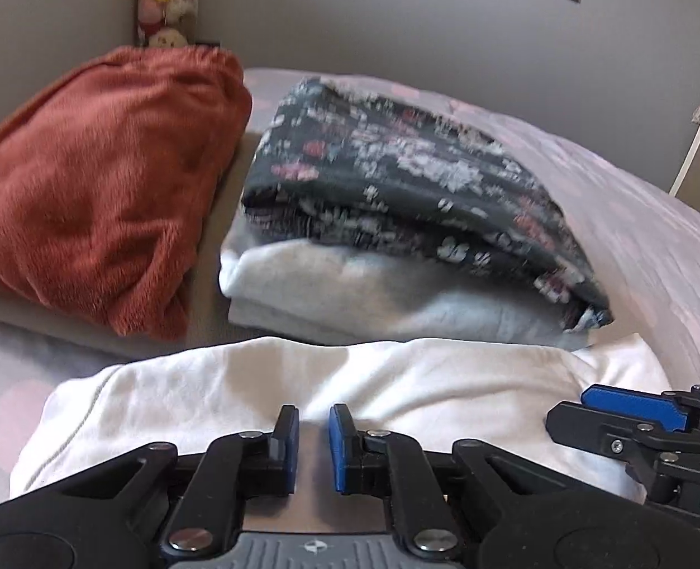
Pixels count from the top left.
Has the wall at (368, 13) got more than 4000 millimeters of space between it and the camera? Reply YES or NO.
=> NO.
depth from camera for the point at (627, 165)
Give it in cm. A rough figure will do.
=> ~167 centimeters.
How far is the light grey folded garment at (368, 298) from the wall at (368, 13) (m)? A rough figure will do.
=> ~1.68 meters.
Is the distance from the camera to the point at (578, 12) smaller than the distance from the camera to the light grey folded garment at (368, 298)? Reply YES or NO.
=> NO.
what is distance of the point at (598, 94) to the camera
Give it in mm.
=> ~1513 millimeters.
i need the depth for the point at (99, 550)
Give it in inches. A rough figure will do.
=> ~2 inches.
